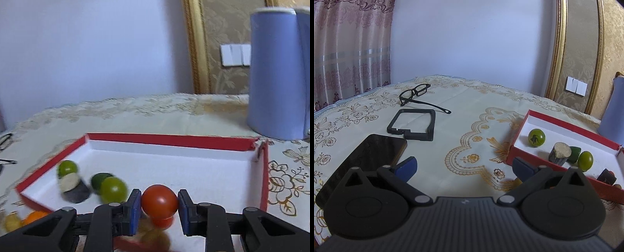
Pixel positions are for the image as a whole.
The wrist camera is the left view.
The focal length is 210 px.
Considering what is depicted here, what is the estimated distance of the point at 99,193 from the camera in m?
0.27

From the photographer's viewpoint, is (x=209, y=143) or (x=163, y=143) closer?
(x=209, y=143)

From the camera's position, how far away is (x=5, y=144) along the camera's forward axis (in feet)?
1.79

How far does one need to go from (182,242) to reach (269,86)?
287mm

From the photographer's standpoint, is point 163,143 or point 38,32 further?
point 38,32

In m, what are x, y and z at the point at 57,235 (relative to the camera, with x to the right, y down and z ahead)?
(-0.034, 0.037, 0.062)

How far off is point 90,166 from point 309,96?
396mm

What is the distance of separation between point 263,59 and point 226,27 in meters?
0.56

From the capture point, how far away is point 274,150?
0.31 meters

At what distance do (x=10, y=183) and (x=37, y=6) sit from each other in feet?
3.35

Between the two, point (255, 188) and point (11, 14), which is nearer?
point (255, 188)

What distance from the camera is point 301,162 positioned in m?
0.26

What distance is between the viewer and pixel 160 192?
4.90 inches

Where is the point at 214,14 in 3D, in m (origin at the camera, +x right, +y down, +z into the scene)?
(0.240, -0.463, 0.774)

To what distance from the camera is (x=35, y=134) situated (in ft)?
1.89

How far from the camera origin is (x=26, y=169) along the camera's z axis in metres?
0.38

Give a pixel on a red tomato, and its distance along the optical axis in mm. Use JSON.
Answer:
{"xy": [159, 201], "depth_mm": 121}

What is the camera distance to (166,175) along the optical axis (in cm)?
29.5
